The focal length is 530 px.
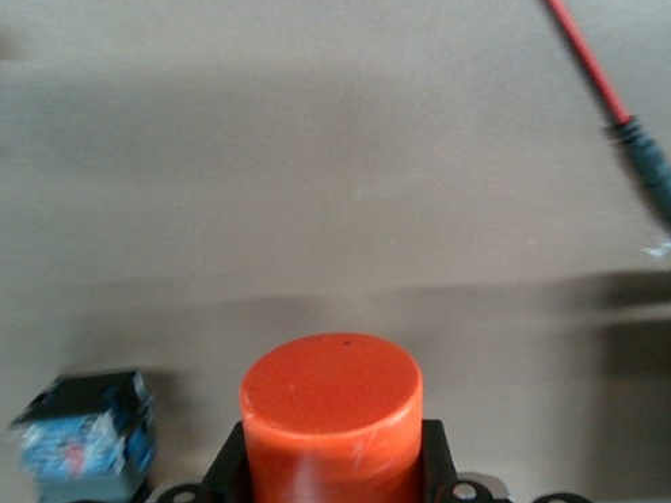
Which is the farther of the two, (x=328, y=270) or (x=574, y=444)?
(x=574, y=444)

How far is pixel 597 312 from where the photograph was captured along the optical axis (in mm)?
193

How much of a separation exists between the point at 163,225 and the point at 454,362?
120 mm

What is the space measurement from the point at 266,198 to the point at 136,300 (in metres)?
0.064

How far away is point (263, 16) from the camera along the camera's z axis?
16.0cm

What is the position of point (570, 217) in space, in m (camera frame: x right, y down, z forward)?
(0.083, -0.012, 0.180)

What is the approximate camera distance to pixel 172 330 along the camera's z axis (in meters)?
0.205

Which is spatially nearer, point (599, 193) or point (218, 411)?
point (599, 193)

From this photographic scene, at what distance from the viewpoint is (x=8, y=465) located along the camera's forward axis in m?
0.233

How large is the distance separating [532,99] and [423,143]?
3.8 centimetres

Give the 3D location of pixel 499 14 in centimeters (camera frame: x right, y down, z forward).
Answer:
(5.0, -7.3, 15.7)

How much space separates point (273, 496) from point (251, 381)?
28mm

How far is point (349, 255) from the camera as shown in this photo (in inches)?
7.44

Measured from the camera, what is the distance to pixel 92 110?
0.568 ft

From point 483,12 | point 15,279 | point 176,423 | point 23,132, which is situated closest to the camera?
point 483,12

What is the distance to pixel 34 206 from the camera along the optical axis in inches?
7.35

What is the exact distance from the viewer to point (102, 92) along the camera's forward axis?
0.171 metres

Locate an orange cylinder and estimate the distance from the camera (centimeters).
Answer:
(331, 414), 12.4 centimeters

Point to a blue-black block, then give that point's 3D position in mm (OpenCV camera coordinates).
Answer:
[86, 425], at (-87, 61, 190)
